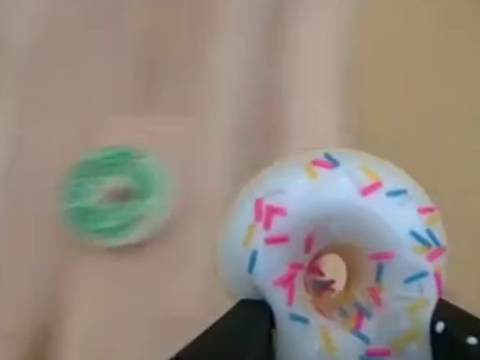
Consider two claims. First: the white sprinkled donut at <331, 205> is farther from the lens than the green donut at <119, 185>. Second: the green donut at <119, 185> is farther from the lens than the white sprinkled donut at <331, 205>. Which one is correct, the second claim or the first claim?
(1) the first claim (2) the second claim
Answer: (2)
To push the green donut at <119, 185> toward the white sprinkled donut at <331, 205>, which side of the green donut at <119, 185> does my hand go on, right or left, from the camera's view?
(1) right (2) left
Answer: (2)
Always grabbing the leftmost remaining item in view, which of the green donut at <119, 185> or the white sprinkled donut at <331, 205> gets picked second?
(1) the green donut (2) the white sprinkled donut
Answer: (2)
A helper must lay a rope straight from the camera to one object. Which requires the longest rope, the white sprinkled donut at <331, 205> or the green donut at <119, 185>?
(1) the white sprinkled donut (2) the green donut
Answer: (2)
